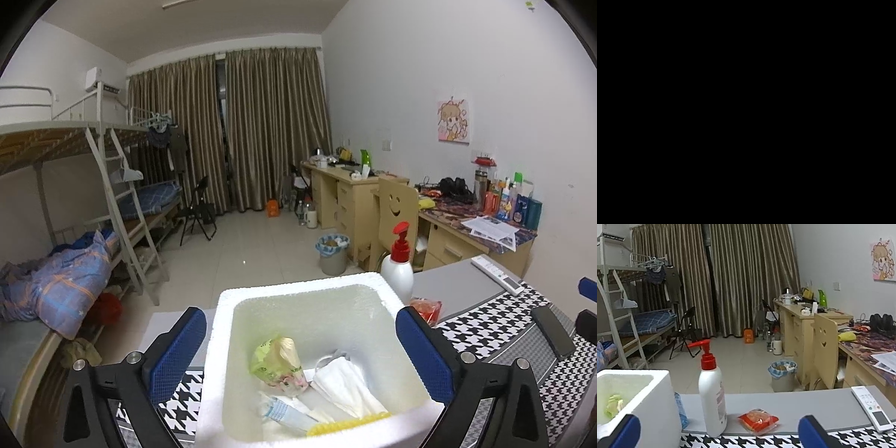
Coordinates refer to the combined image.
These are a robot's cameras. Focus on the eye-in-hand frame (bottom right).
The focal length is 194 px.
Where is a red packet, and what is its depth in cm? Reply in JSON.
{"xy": [758, 419], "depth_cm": 38.5}
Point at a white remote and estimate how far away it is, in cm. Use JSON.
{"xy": [873, 408], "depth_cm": 34.4}
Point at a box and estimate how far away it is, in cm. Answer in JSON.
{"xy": [650, 440], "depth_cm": 25.6}
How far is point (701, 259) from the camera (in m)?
3.421
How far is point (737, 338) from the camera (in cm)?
379.0
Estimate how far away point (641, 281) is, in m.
3.739
